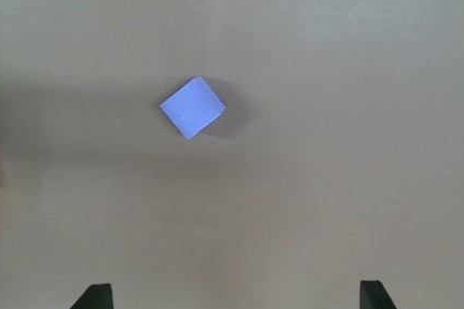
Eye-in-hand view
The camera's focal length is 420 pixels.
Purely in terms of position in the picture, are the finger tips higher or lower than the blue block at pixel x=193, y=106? Lower.
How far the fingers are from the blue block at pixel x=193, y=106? Around 41.7 centimetres.
